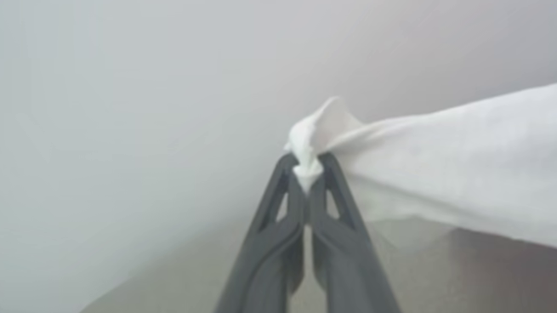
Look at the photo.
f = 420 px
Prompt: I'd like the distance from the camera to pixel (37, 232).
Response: 68.5 cm

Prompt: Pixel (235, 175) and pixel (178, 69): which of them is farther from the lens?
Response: Pixel (235, 175)

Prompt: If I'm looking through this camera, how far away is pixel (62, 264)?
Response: 72.2 cm

